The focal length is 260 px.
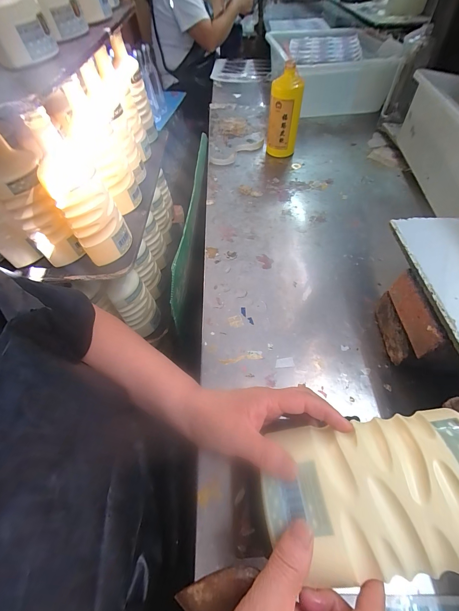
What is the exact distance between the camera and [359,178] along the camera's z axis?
685 mm

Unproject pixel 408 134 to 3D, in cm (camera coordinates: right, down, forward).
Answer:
(45.1, -43.0, 66.5)

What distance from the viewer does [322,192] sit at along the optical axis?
65.7 centimetres

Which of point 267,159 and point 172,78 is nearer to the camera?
point 267,159

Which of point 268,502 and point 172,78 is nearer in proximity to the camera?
point 268,502

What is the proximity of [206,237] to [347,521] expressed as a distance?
1.634 ft

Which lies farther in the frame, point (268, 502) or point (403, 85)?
point (403, 85)

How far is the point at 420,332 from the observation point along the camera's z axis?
331 millimetres

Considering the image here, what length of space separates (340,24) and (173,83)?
2.469ft

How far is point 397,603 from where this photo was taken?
10.11 inches

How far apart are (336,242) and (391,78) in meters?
0.654

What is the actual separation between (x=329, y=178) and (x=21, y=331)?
2.380 ft

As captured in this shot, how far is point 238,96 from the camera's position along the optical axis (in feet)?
2.969

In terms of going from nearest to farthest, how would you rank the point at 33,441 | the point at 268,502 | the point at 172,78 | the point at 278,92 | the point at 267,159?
the point at 33,441, the point at 268,502, the point at 278,92, the point at 267,159, the point at 172,78

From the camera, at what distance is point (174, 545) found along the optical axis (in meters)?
0.310

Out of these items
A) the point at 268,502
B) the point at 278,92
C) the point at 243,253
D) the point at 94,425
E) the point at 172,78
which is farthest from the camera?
the point at 172,78

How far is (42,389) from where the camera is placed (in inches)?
8.37

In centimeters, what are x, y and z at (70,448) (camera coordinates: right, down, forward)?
(-12.5, 11.2, 20.7)

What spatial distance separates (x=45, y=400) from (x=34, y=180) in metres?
0.353

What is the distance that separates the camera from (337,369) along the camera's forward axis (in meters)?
0.396

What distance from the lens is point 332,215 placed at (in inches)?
23.90

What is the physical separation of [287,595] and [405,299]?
1.139 ft

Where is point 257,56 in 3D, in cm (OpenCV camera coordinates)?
(9.9, -88.1, 93.3)
